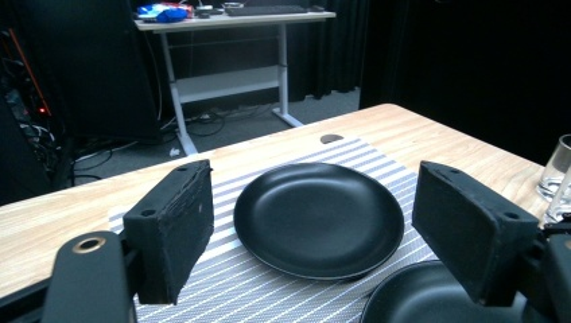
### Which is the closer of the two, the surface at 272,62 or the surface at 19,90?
the surface at 19,90

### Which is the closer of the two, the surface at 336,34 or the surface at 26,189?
the surface at 26,189

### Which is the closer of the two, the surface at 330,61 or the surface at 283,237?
the surface at 283,237

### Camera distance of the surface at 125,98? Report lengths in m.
1.51 metres

